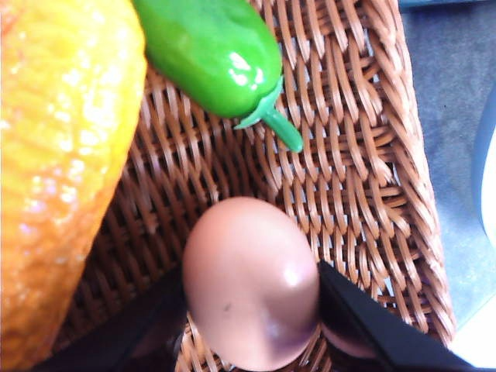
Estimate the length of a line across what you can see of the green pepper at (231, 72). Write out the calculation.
True size ≈ 3.1 cm
Edge pixels: (178, 85), (281, 60)
Size in the image = √((281 − 178)² + (85 − 60)²) = 106 px
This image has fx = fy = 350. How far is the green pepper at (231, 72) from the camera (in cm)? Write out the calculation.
Distance from the camera = focal length × true size ÷ size in the image = 350 × 3.1 ÷ 106 = 10.2 cm
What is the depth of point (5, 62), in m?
0.07
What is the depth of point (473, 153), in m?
0.25
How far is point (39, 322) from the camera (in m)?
0.08
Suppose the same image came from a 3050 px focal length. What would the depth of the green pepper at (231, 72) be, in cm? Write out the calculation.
Distance from the camera = focal length × true size ÷ size in the image = 3050 × 3.1 ÷ 106 = 89.2 cm
